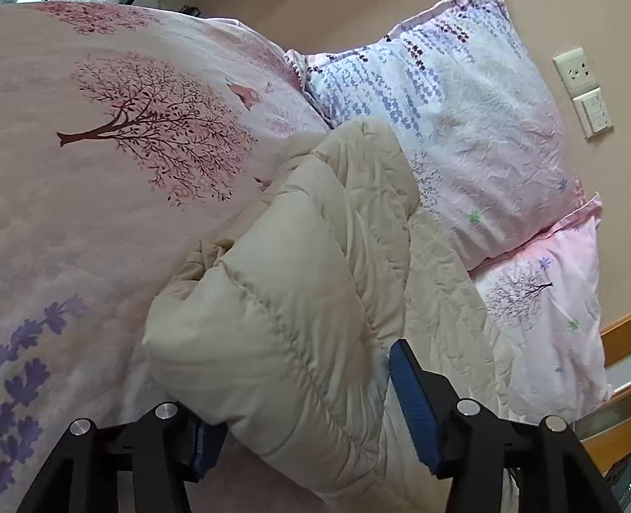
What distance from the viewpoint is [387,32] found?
0.449 meters

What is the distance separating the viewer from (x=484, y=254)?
47.2 cm

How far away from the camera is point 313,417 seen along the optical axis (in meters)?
0.081

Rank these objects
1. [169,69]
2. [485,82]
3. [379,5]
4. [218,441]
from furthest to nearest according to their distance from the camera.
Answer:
[379,5]
[485,82]
[169,69]
[218,441]

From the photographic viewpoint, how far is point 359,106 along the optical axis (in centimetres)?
38.8

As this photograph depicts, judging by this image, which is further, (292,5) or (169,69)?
(292,5)

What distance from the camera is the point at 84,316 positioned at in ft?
0.270

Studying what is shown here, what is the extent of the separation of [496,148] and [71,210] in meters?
0.491

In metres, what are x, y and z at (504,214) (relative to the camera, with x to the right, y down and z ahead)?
(0.302, -0.070, 0.430)

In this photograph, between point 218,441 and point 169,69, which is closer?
point 218,441

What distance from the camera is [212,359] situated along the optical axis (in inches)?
2.68

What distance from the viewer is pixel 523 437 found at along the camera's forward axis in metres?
0.058

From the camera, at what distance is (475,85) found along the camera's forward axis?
363mm

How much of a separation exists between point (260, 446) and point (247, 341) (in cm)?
3.3

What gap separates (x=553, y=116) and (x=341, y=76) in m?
0.353

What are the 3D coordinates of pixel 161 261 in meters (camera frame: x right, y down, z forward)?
(-0.065, 0.002, 0.120)

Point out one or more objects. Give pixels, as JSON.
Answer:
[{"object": "folded jacket", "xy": [289, 284]}]

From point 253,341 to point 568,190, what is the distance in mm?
593
